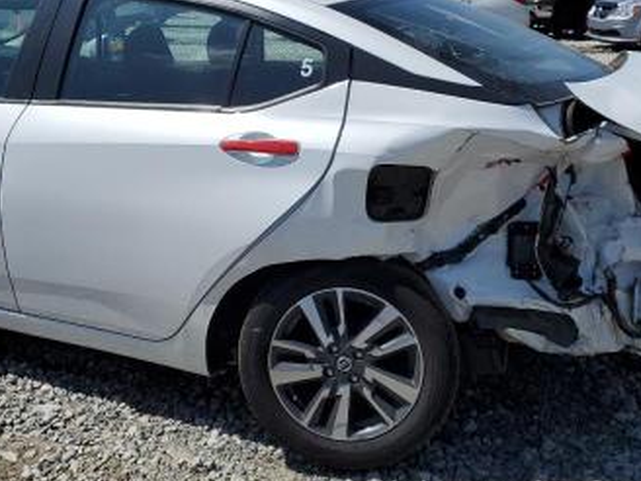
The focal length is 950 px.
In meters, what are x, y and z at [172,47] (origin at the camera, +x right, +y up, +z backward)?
(-0.53, 0.70, -3.38)

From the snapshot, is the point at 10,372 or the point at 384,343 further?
the point at 10,372

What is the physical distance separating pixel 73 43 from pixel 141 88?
1.16 feet

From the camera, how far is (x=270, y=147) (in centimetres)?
306

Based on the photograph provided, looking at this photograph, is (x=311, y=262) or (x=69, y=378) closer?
(x=311, y=262)

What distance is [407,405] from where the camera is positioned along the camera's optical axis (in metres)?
3.20

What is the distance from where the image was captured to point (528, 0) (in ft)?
59.4

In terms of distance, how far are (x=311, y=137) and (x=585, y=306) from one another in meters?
1.05

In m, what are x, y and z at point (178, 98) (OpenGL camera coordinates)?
(-0.50, 0.50, -3.28)

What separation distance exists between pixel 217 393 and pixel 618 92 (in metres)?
1.87

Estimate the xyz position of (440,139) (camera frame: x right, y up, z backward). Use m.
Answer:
(0.37, 0.31, -2.98)

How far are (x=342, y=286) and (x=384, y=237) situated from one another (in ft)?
0.73

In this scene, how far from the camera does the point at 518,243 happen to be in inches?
125

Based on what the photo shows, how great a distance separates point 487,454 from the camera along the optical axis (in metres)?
3.48

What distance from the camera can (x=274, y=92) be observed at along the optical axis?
318 centimetres

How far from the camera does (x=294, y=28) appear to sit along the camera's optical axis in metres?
3.20

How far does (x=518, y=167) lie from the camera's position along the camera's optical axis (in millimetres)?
3114

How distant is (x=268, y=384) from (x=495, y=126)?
114 centimetres

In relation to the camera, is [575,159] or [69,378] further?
[69,378]

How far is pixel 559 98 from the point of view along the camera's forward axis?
3222 millimetres

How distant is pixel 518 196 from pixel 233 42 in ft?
3.58
